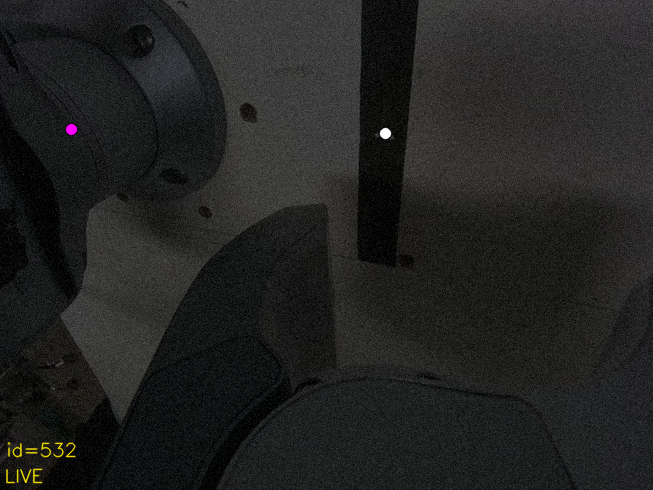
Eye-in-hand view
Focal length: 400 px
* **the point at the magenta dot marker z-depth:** 138 millimeters.
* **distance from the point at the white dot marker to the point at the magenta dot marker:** 117 millimeters.
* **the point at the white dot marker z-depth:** 165 millimeters.
